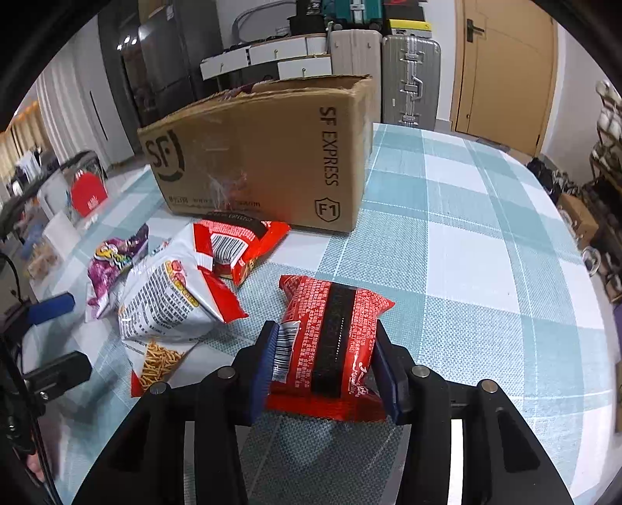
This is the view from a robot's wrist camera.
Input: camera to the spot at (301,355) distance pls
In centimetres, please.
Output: 9 centimetres or so.
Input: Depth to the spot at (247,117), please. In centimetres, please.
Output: 12 centimetres from the camera.
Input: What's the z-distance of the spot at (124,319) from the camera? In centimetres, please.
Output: The spot at (124,319) sits about 9 centimetres away.
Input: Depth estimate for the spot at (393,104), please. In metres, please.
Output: The depth is 1.22 metres.
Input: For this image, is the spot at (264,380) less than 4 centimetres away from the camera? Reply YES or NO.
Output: NO.
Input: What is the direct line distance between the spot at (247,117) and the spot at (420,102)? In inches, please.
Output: approx 61 inches
